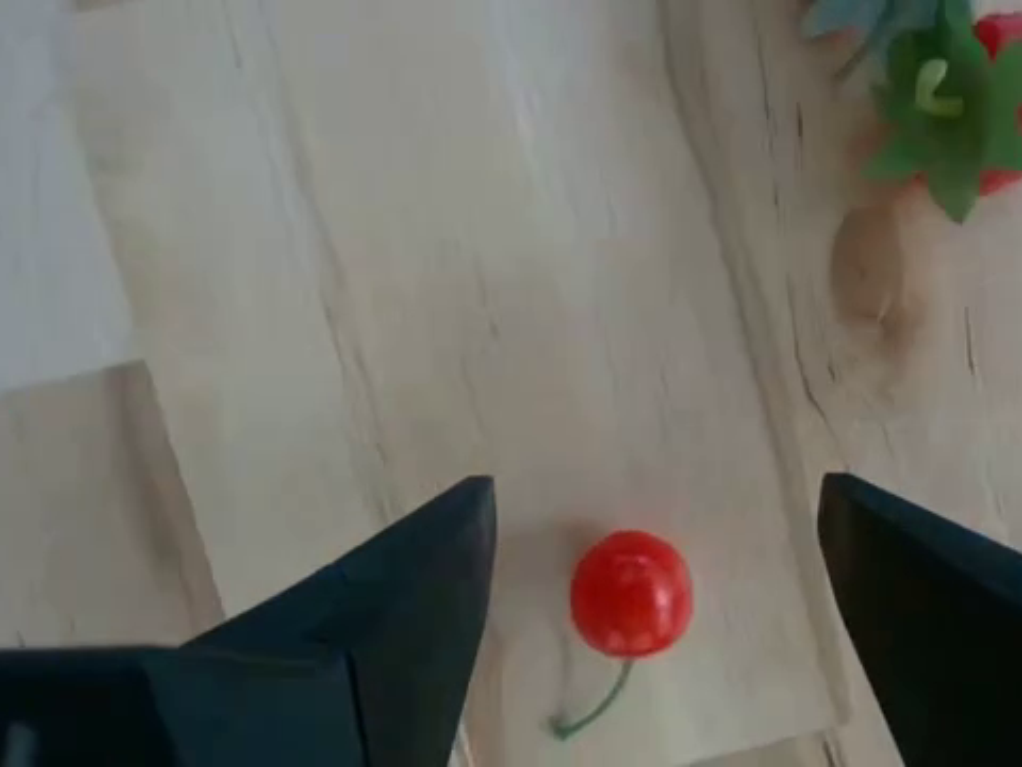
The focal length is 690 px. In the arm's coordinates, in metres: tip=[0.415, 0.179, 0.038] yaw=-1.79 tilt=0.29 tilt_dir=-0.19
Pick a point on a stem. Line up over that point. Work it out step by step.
Stem: at (561, 727)
Spot straight below the gripper: (650, 456)
Gap right in the image ≈ -0.019 m
Gap up in the image ≈ -0.063 m
Image right, in the arm's axes = (cos(yaw), sin(yaw)) = (cos(-1.79), sin(-1.79)) = (-0.217, -0.976)
Image up, in the arm's axes = (-sin(yaw), cos(yaw)) = (0.976, -0.217)
Move = gap right × image right + gap up × image up = -0.019 × (-0.217, -0.976) + (-0.063) × (0.976, -0.217) = (-0.057, 0.032) m
New position = tip + move = (0.415, 0.179) + (-0.057, 0.032) = (0.358, 0.211) m
Length of the move = √((-0.057)² + 0.032²) = 0.065 m
Lined up before the move (within 0.02 m)? 0.065 ≥ 0.02, so no
